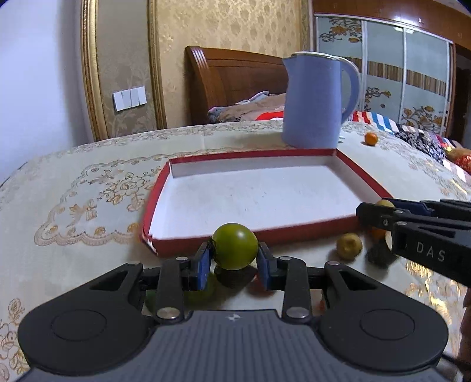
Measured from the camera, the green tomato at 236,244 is 139mm away.
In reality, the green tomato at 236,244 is 28mm wide.
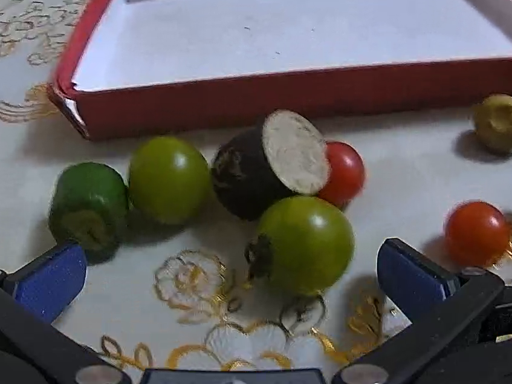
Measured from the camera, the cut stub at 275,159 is 154mm away.
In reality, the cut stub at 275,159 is 28mm wide.
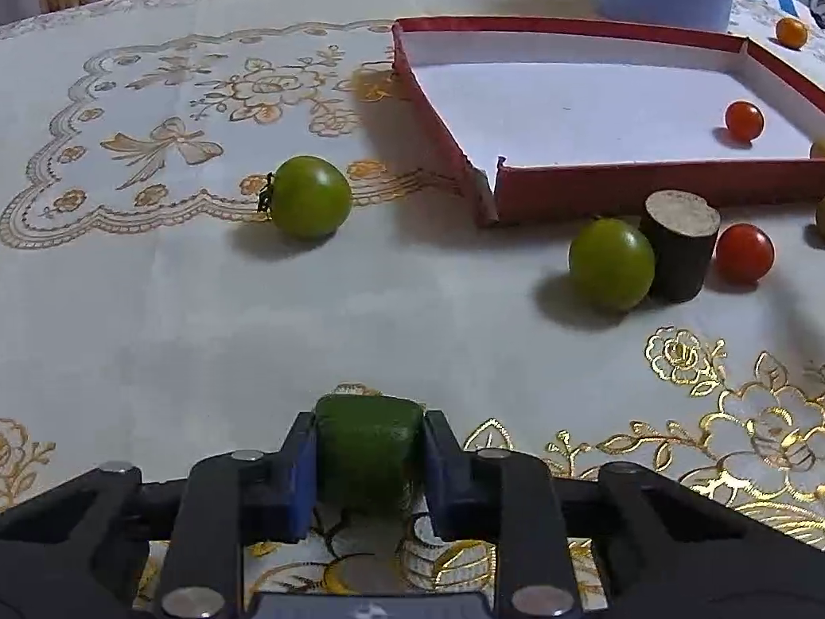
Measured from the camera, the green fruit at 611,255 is 204mm away.
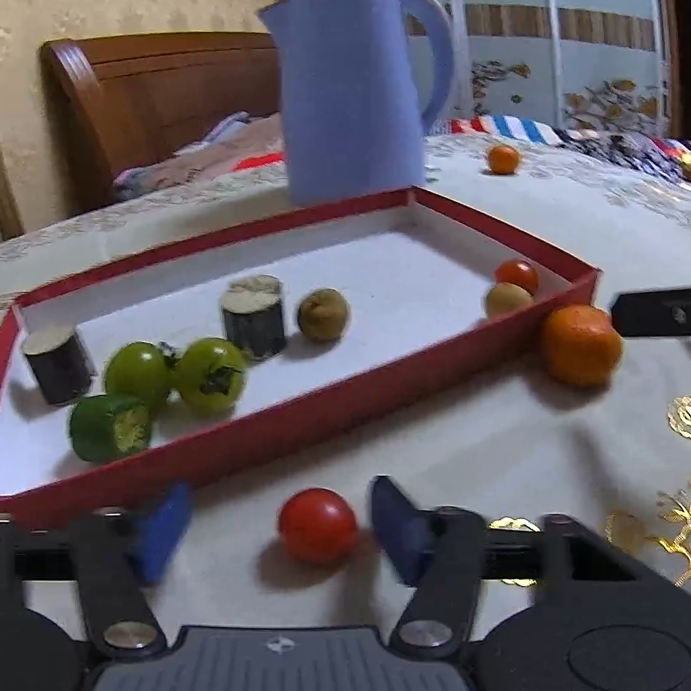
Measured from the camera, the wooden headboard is 1204mm away.
